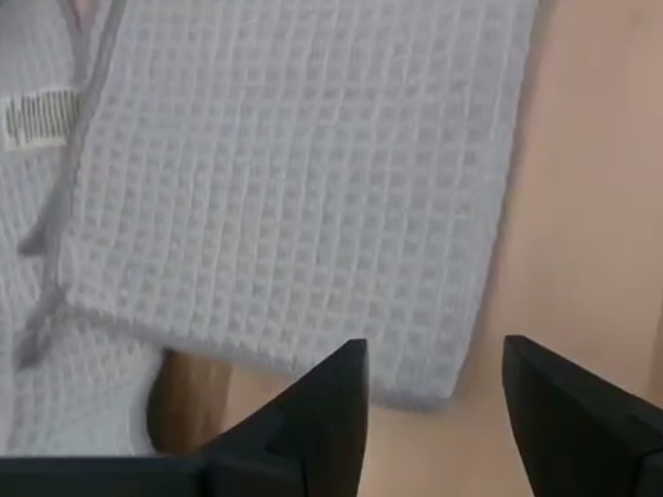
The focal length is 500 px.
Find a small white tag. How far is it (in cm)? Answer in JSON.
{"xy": [38, 113], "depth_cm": 20.8}
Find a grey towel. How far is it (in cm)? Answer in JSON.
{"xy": [272, 224], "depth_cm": 17.3}
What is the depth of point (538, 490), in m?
0.087
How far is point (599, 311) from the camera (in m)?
0.138
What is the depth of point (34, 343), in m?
0.197
